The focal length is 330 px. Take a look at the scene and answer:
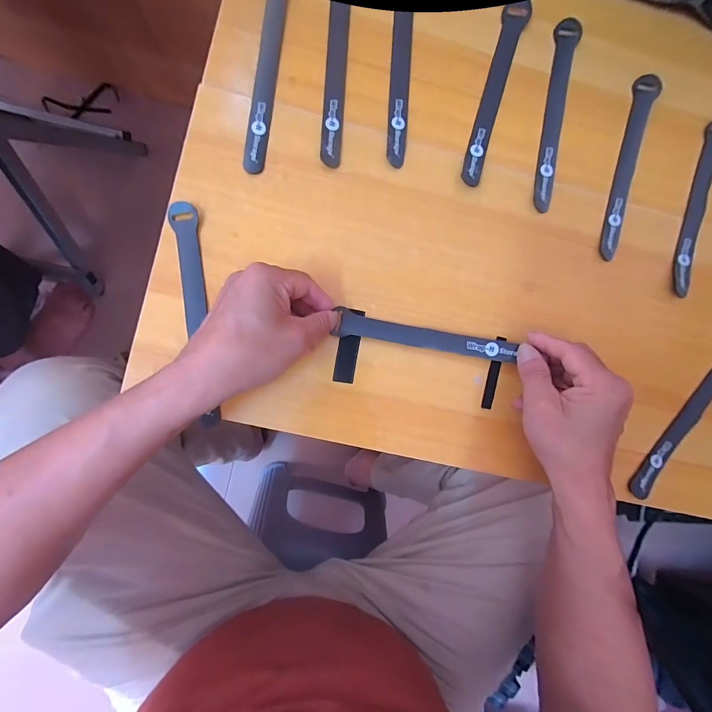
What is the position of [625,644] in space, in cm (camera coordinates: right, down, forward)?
(20.7, 22.1, 25.0)

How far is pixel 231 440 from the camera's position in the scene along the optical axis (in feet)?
1.923

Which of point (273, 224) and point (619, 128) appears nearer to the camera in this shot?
point (273, 224)

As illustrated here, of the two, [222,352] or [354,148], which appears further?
[354,148]

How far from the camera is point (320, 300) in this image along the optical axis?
10.75 inches

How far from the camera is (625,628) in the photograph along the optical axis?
0.821ft

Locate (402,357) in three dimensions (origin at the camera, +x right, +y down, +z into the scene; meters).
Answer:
(0.044, 0.002, 0.309)

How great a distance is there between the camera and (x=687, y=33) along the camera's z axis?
0.337 metres

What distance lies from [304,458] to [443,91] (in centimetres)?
75.4

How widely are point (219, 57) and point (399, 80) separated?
6.68 inches

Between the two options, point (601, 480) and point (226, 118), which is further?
point (226, 118)

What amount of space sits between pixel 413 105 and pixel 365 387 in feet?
0.914

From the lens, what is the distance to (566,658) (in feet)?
0.914

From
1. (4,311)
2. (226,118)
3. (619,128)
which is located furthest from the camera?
(4,311)

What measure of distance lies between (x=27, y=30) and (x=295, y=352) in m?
0.978

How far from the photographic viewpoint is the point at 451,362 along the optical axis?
0.314m

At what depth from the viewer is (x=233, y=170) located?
30.4cm

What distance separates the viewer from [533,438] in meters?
0.272

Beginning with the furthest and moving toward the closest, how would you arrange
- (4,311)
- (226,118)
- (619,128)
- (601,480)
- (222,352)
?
(4,311)
(619,128)
(226,118)
(601,480)
(222,352)

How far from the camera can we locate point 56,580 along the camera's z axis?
286 millimetres

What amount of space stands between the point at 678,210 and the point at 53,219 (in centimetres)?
94.2

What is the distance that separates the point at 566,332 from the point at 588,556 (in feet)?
0.663

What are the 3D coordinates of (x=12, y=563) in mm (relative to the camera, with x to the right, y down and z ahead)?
(-189, 115, 178)
